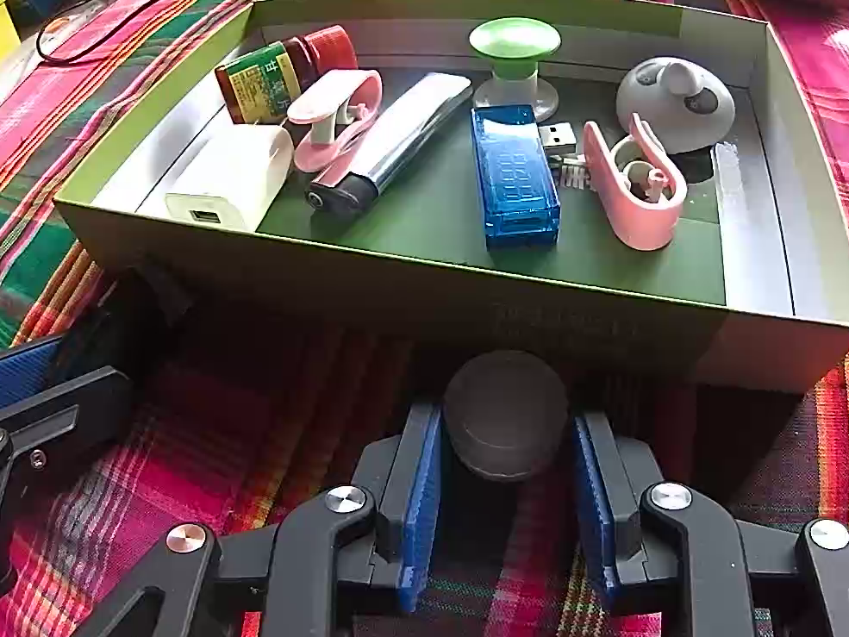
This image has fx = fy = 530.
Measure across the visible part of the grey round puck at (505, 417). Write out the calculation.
Actual size ~ 3.0 cm
Edge pixels: (505, 350), (505, 481)
Apparent size = 481 - 350 = 131 px
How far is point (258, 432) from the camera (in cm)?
12.5
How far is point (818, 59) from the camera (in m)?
0.246
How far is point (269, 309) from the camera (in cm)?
14.5
